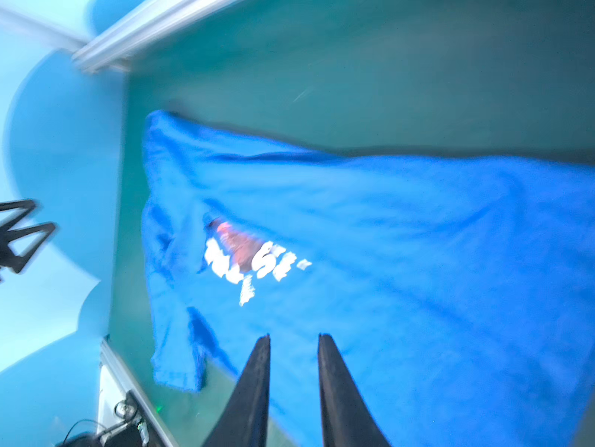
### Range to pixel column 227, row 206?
36.8cm

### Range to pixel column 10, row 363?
59.1cm

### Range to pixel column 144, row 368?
55.6cm

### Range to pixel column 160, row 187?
47.0cm

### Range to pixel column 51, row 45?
51.1cm

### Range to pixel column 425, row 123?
21.7cm

